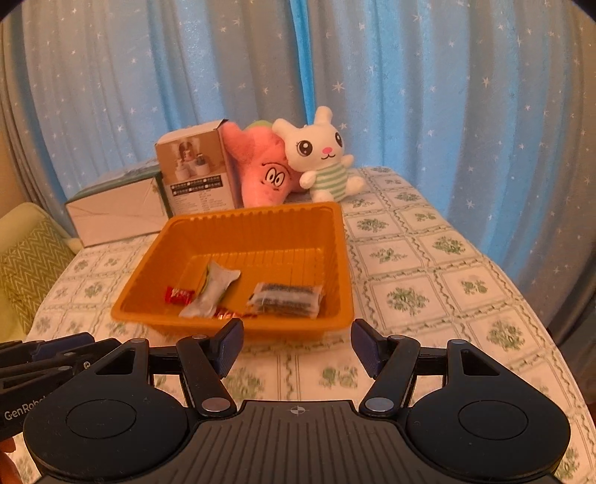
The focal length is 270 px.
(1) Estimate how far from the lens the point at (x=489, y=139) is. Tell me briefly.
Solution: Roughly 57.6 cm.
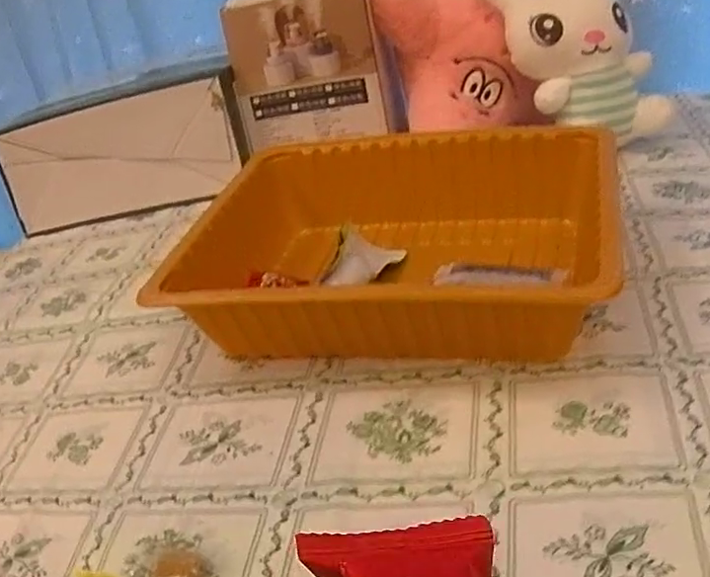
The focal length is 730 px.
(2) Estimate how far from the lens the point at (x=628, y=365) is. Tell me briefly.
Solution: Roughly 38.6 cm.
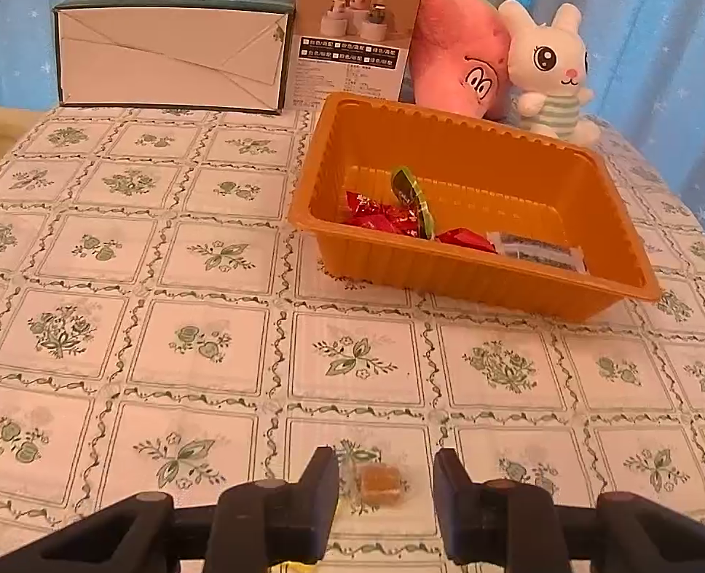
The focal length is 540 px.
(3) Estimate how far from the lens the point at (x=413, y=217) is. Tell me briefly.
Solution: Roughly 41.2 cm.
